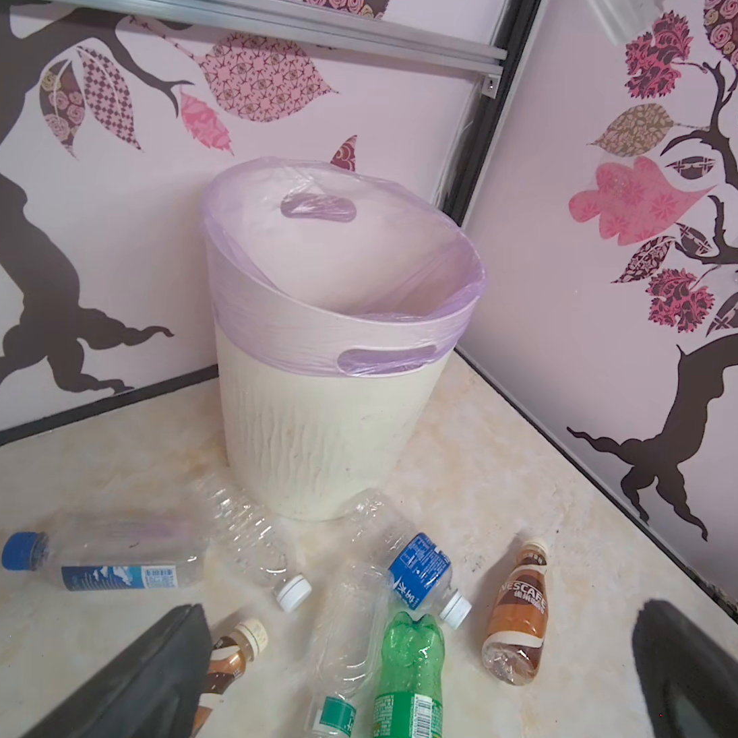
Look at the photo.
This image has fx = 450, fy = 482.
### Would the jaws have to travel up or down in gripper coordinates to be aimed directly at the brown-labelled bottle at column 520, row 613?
down

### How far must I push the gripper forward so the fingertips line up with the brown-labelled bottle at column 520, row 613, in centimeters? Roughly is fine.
26 cm

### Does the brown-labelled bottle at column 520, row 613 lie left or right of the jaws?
right

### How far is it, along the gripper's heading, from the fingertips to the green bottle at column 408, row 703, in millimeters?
166 mm

